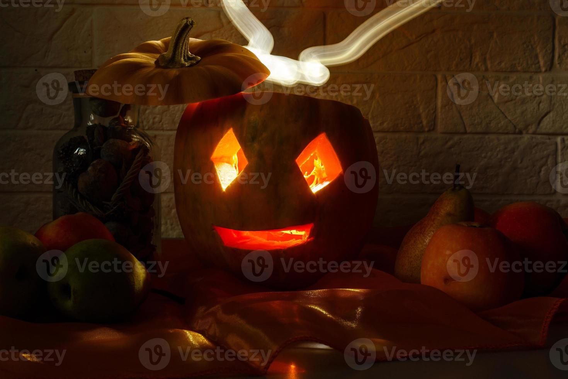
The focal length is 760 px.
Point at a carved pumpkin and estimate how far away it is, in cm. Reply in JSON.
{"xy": [288, 190], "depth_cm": 63.2}
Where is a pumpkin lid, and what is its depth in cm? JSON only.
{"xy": [178, 71], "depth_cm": 64.2}
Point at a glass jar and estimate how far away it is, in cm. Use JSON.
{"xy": [109, 171], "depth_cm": 64.5}
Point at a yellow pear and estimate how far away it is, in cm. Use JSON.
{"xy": [428, 226], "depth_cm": 66.0}
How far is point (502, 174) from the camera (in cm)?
83.8
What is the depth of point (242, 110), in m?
0.644
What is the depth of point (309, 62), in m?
0.787
